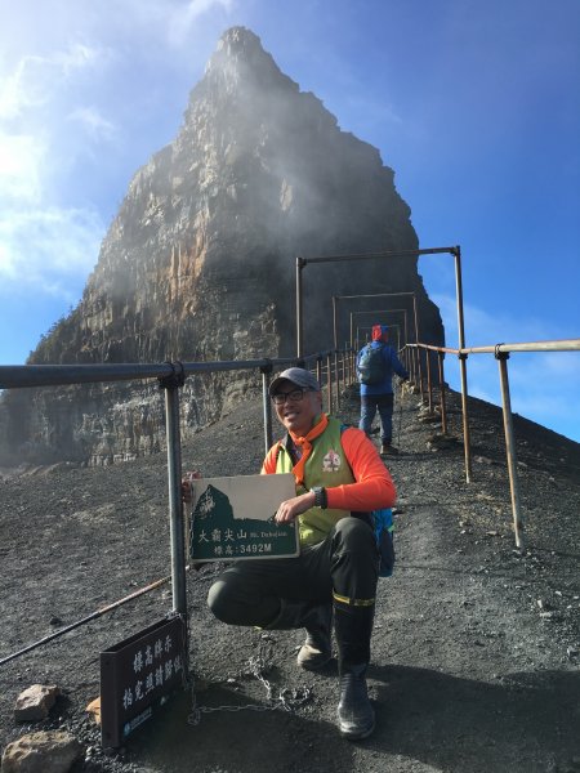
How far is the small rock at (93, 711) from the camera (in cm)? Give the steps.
Opposite edges: (98, 696), (98, 725)
Physical size ≈ 10.9 cm
Size in pixels = 725 - 696 = 29 px
Focal length ≈ 610 px
Depth = focal length · physical size / size in pixels = 610 · 10.9 / 29 = 229.3 cm
